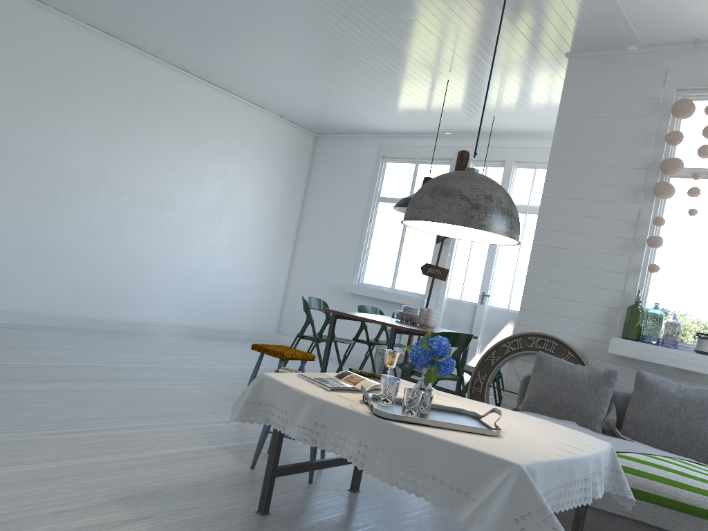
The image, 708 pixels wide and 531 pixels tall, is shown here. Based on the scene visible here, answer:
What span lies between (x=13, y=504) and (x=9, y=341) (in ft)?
13.0

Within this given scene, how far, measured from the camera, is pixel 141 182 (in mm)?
8239

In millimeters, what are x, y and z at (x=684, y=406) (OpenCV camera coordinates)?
(2271, 891, 4216)

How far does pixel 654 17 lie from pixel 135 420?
486 centimetres

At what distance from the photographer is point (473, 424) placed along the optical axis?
9.08 feet

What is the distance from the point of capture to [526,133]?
822 cm

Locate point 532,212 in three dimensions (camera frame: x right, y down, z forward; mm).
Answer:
(2378, -852, 8157)

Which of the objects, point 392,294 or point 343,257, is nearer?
point 392,294

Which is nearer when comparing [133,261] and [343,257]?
[133,261]

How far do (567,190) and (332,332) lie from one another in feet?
8.82

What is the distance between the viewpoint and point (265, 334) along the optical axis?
410 inches

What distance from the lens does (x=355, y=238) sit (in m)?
9.87

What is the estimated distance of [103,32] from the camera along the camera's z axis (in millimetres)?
7537

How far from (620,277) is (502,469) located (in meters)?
3.36

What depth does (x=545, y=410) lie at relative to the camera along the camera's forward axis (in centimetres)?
461

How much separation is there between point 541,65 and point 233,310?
5.99m

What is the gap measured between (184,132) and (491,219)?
22.3ft

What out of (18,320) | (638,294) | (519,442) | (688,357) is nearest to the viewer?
(519,442)

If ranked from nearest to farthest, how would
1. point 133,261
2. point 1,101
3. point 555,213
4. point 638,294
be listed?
point 638,294
point 555,213
point 1,101
point 133,261

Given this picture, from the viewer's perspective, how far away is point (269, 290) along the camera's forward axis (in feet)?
34.0

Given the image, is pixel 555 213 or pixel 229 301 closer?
pixel 555 213

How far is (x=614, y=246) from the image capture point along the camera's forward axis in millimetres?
5147

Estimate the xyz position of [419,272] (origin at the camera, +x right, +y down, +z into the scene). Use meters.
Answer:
(0.97, -0.07, 9.13)
